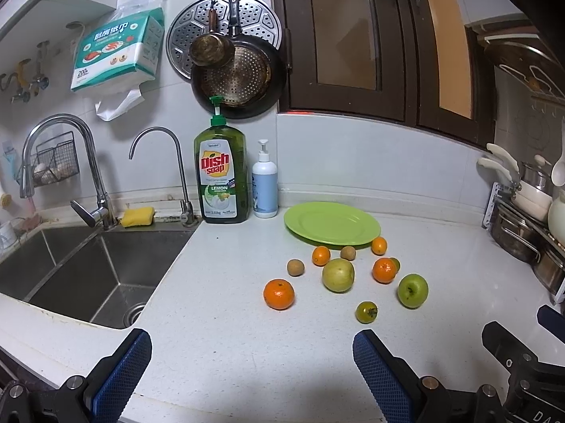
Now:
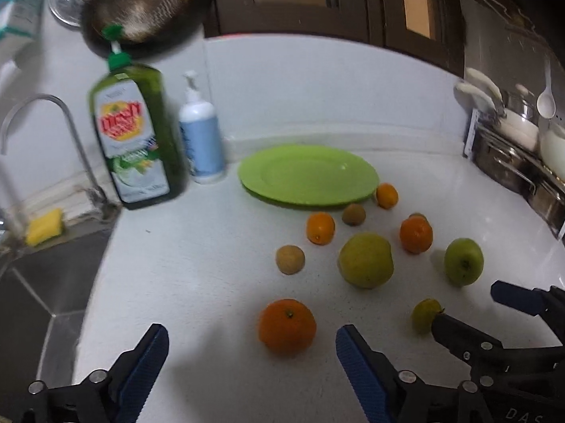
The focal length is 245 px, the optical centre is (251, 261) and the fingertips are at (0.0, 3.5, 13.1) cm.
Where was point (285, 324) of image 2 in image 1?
[276, 288]
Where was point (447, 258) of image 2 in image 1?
[400, 286]
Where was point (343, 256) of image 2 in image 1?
[323, 269]
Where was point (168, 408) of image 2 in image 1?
[202, 320]
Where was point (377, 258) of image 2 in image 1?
[340, 271]
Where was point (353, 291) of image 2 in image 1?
[327, 292]
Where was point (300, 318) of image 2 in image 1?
[285, 290]
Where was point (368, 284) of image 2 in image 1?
[334, 288]
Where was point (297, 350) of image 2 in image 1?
[279, 307]
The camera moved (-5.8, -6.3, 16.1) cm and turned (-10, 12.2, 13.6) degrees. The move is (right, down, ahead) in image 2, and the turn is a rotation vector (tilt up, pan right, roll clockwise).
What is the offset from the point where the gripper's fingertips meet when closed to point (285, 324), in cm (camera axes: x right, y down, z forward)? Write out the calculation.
Match in image 1: (276, 288)
Lens distortion: small
Corrected for the turn = (276, 288) rotated by (10, -12.2, -13.6) degrees = (225, 245)
Disparity in y = 245 - 324 = -79 px
Pixels from centre = 245 - 261 = -16 px
Depth = (focal length * move down - pixels from centre * move ahead) / disparity = (245 * (-6.3) - (-16) * 16.1) / (-79) = (-1543.5 - (-257.6)) / (-79) = -1285.9 / (-79) = 16.3 cm
Right of the camera = (x - centre x) * depth / focal length = (285 - 251) * 16.3 / 245 = 2.3 cm
Down from the camera = (y - centre y) * depth / focal length = (324 - 261) * 16.3 / 245 = 4.2 cm
From the fingertips = (right, down, depth) - fingertips = (2.3, 4.2, 16.3) - (0.0, 3.5, 13.1) = (2.3, 0.7, 3.2) cm
Between the fingers? no
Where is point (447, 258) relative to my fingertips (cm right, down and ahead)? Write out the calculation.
Match in image 1: (400, 286)
Lens distortion: too large to triangulate
Depth by eye: about 19.5 cm
Right of the camera: about 20.3 cm
Down from the camera: about -0.4 cm
From the fingertips = (right, down, depth) - fingertips = (20.3, -0.4, 19.5) - (0.0, 3.5, 13.1) = (20.3, -3.9, 6.4) cm
Between the fingers? no
